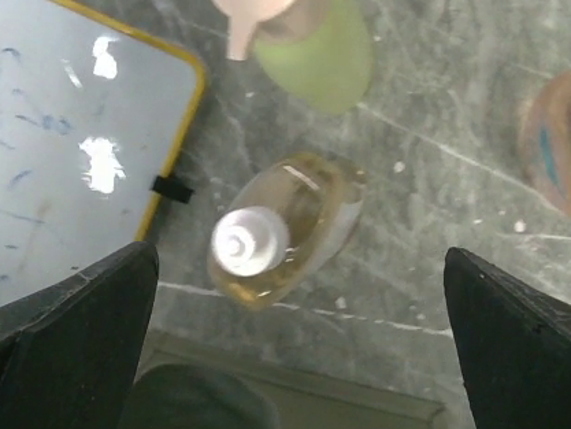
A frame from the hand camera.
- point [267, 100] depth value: 16.6 inches
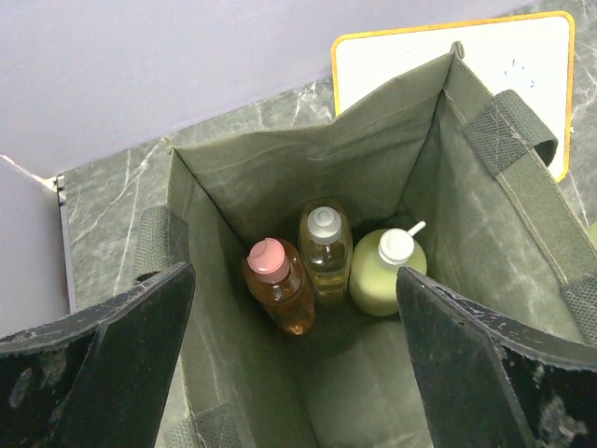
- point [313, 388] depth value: 17.1 inches
